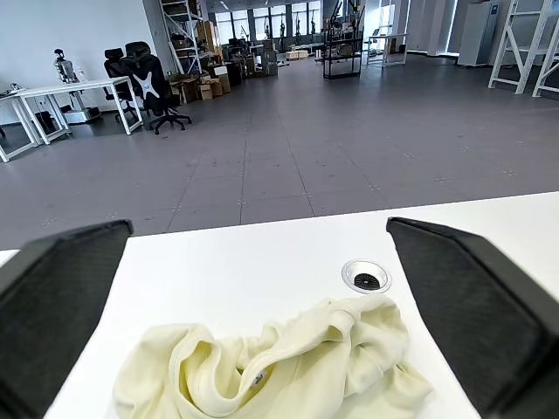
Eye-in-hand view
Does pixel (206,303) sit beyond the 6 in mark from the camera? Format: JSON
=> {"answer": true}
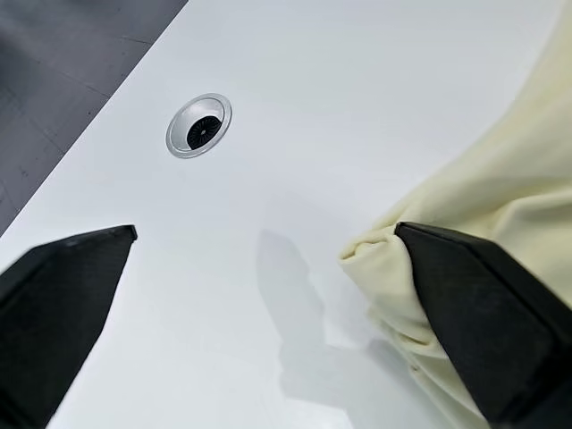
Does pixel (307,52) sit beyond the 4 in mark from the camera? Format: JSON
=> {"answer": true}
